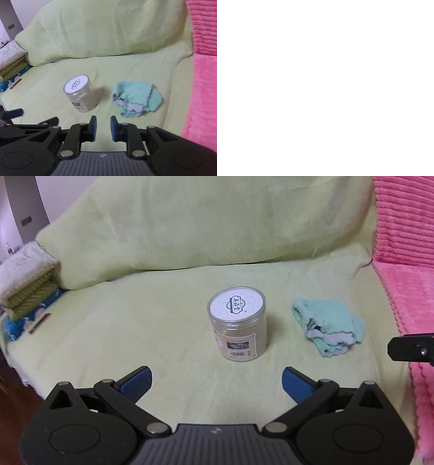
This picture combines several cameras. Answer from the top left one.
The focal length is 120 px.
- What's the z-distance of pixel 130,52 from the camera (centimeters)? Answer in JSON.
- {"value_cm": 57.7}
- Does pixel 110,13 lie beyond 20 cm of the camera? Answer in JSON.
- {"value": true}
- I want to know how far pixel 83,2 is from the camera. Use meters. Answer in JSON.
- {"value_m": 0.498}
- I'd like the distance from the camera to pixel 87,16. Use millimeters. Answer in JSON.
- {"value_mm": 537}
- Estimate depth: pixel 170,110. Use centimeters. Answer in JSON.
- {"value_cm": 27.3}
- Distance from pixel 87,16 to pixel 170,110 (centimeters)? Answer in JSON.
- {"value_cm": 55.3}
